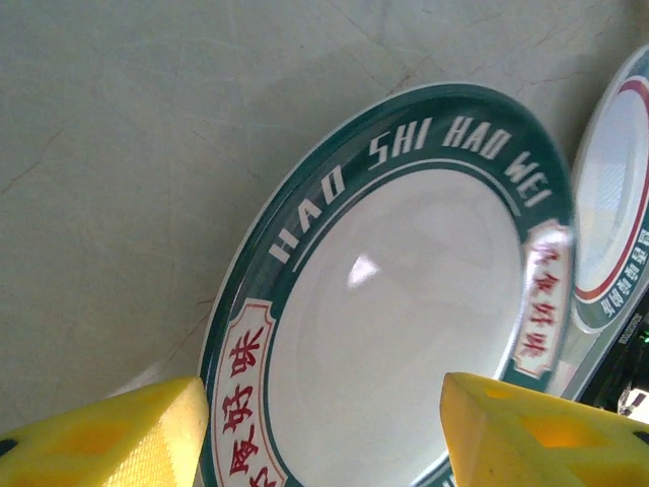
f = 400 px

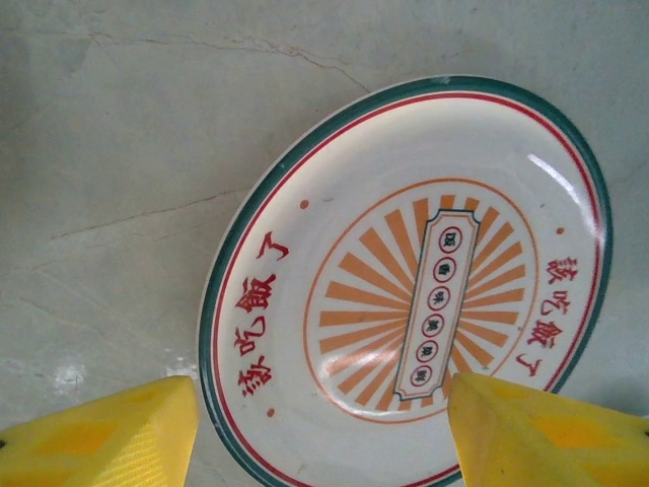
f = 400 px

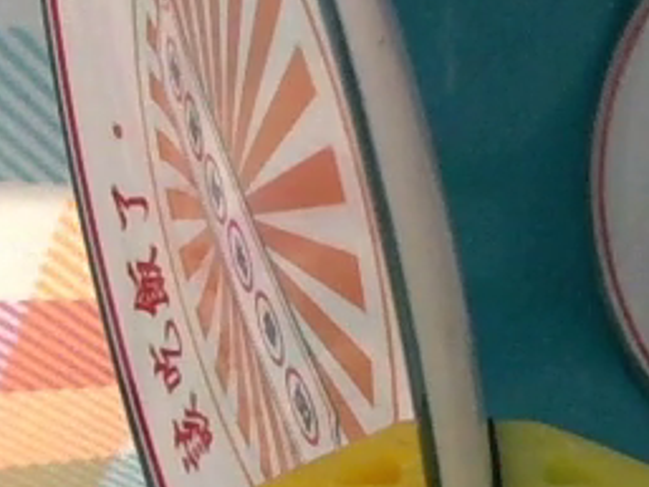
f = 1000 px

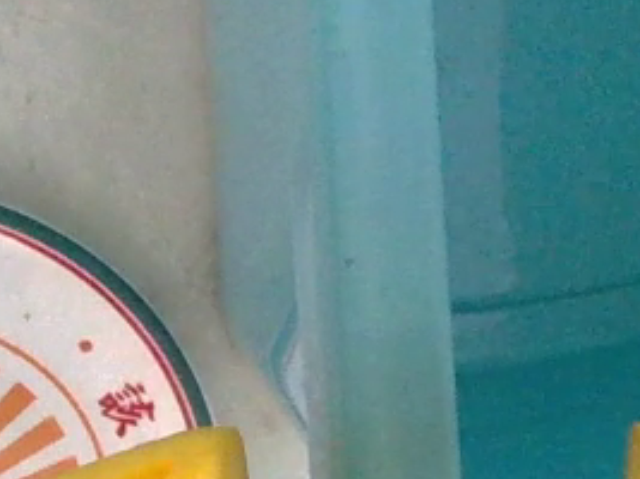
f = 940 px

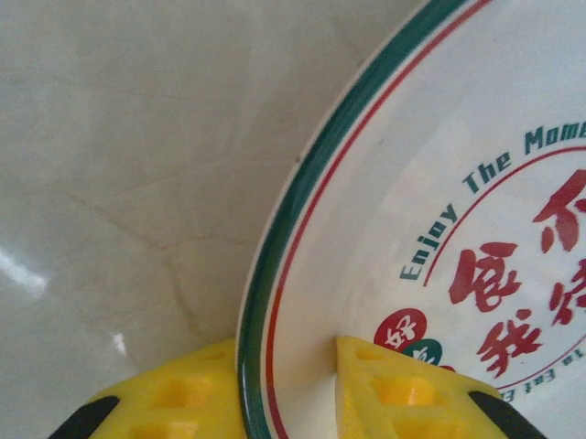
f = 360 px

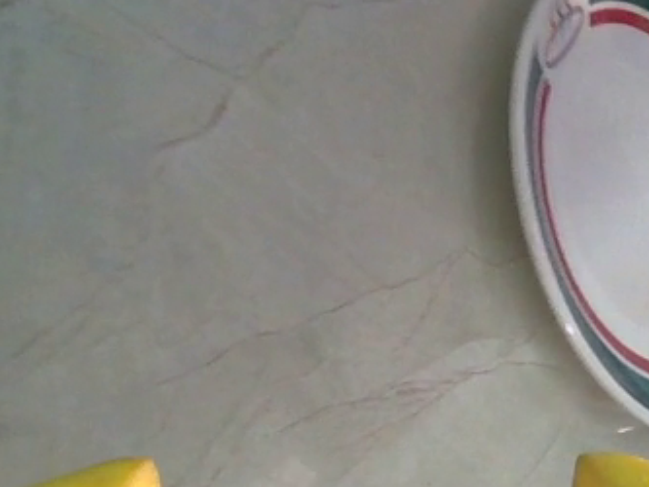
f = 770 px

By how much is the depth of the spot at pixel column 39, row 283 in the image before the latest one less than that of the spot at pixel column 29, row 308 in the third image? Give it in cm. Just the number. 44.7
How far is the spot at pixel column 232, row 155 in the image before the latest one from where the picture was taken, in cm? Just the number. 7.2
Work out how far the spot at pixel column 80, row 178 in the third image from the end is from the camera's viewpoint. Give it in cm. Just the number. 26.5
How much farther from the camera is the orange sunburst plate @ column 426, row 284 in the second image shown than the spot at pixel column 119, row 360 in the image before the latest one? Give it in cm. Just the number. 8.2
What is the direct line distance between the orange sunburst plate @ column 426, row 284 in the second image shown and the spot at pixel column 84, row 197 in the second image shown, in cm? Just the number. 12.8
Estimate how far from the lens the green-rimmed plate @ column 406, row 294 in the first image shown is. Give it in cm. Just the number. 15.5
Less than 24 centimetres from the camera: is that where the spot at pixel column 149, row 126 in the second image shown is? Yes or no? yes
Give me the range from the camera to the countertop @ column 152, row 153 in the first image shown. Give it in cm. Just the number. 9.0
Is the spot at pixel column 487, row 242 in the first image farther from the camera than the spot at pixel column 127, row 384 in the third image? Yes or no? no
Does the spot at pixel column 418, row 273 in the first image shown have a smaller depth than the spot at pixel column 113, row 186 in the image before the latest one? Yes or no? no
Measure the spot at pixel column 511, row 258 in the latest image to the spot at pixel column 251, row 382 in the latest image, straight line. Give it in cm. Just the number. 10.1
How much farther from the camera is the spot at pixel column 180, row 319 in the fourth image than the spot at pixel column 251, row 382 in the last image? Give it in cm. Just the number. 9.4
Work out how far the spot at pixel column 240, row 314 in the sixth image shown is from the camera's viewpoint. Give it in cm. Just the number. 18.2
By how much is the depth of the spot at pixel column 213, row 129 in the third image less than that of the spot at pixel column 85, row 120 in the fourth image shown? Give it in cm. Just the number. 9.9
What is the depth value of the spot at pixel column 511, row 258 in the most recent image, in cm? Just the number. 24.2
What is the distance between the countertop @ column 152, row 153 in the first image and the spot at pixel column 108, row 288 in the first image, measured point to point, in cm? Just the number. 3.3
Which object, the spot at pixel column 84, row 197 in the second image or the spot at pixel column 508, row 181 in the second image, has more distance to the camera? spot at pixel column 508, row 181 in the second image
